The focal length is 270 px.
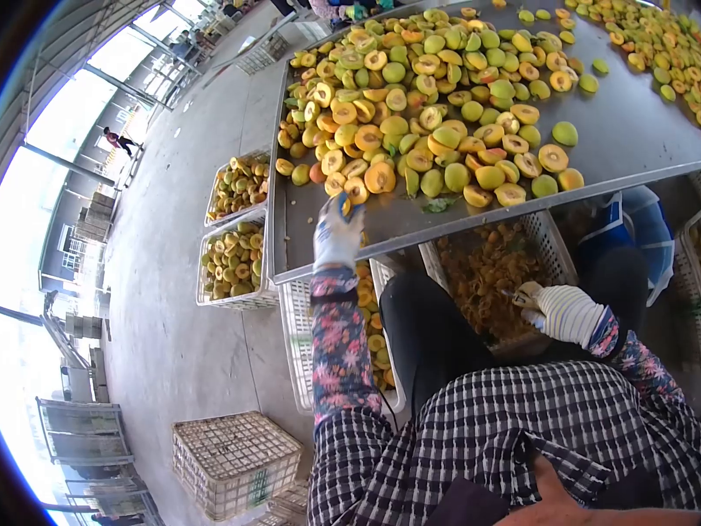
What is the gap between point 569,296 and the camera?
0.967 feet

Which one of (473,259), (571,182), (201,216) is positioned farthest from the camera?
(201,216)

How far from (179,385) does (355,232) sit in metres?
2.135

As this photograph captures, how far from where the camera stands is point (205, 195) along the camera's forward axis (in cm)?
218.3

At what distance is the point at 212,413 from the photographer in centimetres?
140.5

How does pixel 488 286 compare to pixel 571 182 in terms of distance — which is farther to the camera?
pixel 488 286

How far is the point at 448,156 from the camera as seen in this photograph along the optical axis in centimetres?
51.5

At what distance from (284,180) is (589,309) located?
838mm

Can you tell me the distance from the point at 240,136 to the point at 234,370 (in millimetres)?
1893

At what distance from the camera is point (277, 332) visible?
1.242 m

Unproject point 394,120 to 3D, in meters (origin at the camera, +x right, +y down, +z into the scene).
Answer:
(0.098, -0.343, 0.581)

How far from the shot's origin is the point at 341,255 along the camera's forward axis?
1.423 ft

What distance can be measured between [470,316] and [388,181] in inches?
19.17

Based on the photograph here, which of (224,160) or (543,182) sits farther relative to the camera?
(224,160)

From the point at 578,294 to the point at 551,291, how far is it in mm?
45

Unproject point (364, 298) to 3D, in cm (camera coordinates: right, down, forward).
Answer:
(4.8, 11.9, 91.3)

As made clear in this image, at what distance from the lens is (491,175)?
0.462 m

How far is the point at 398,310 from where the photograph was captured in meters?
0.499

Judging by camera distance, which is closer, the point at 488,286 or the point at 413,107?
the point at 413,107

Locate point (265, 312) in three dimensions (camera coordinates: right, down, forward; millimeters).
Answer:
(-440, 254, 1337)

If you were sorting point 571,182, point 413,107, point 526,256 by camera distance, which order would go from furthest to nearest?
point 526,256 → point 413,107 → point 571,182

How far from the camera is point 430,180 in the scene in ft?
1.740

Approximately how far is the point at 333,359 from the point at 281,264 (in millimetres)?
385
